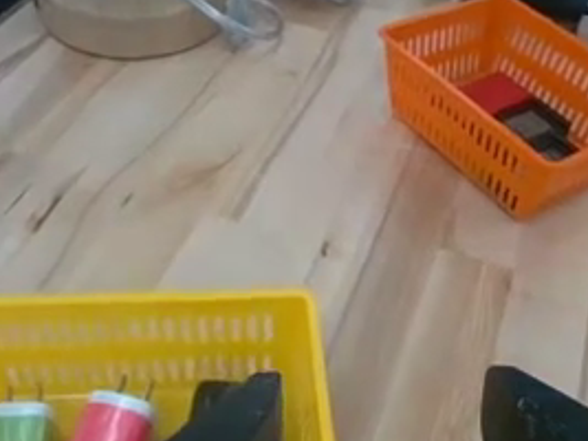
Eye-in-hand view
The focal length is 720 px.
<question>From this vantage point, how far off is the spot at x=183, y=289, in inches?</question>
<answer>14.7</answer>
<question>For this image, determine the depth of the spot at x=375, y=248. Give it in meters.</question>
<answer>0.399</answer>
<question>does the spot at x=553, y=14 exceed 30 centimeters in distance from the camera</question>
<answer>Yes</answer>
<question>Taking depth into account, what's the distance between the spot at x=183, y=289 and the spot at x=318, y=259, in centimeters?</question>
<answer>7.5</answer>
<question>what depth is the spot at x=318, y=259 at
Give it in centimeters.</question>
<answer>39.2</answer>
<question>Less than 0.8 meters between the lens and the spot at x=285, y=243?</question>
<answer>Yes</answer>
